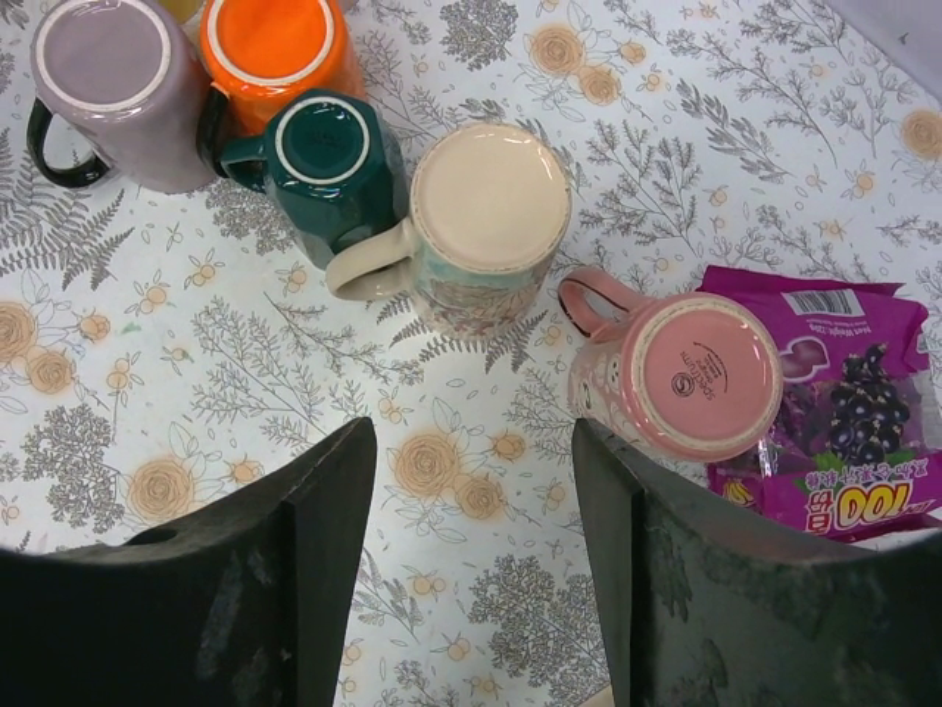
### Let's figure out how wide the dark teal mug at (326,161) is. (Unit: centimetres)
7.0 centimetres

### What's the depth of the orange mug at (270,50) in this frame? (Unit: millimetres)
322 millimetres

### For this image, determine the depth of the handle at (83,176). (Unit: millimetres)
371 millimetres

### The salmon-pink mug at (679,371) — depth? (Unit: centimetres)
28.6 centimetres

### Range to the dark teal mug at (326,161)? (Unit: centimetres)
28.6 centimetres

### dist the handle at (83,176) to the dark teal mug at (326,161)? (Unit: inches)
7.9 inches

